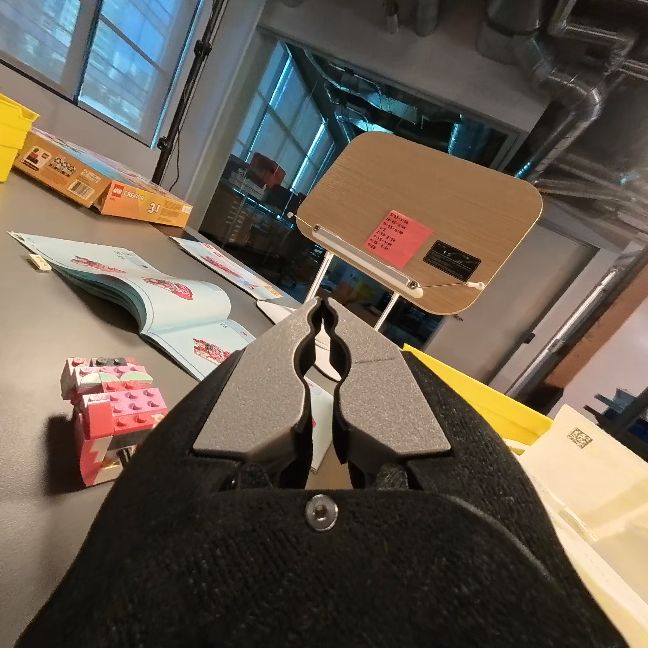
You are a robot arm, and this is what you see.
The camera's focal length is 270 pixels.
Query: Would you say the brick model @ column 108, row 406 or the yellow bin @ column 10, row 136 is farther from the camera?
Result: the yellow bin
Query: Verify: the surface at column 446, row 150 has smaller depth from the camera than the surface at column 573, row 348. (yes/no)
Result: no
Query: Distance, the yellow bin @ column 10, row 136 to the brick model @ column 108, row 406?
Result: 0.46 metres
Query: Is the surface at column 645, row 278 further away from the camera than the surface at column 39, row 145? (yes/no)
Result: yes
Query: Which of the surface at column 641, row 77 and the surface at column 256, row 334 is the camera farther from?
Result: the surface at column 641, row 77
Query: How far away does the surface at column 343, row 90 sit from the point where this was shot?
Result: 3.81 metres
